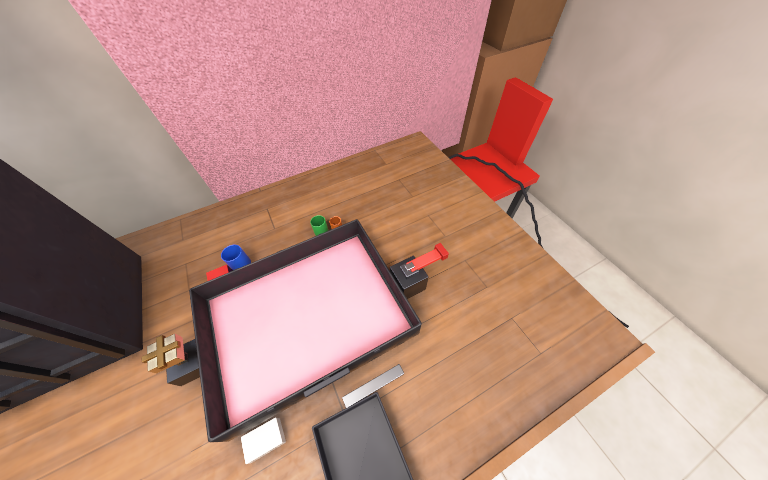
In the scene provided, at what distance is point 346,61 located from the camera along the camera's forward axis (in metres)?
1.13

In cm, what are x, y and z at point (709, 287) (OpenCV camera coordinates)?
(164.7, 24.0, 139.4)

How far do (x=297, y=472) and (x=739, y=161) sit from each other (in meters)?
1.95

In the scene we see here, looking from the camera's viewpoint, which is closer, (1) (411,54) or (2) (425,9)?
(2) (425,9)

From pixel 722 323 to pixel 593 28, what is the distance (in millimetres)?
1637

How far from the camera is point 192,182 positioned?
1.53 meters

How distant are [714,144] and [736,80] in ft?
0.80

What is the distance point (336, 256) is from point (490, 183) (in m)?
0.98

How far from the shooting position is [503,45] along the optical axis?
4.793 ft

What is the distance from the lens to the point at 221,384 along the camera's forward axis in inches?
30.49

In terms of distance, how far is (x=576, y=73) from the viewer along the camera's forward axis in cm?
154.2

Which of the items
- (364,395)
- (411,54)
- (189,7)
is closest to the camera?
(364,395)

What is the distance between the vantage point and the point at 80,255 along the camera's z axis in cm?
77.0

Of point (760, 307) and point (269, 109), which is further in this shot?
point (760, 307)

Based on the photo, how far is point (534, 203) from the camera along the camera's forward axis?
2.11 m

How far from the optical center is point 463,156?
1.58m

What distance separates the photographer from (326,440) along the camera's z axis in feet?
2.29

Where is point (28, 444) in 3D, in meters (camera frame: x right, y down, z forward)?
(-0.921, 0.530, 0.714)

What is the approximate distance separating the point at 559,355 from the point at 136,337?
126.4 centimetres

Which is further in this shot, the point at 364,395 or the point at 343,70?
the point at 343,70

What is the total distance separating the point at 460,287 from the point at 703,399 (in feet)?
4.96

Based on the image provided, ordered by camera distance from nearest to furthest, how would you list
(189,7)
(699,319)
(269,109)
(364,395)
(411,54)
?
(364,395)
(189,7)
(269,109)
(411,54)
(699,319)

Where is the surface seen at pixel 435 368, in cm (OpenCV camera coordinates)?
(14.8, 36.8, 79.0)
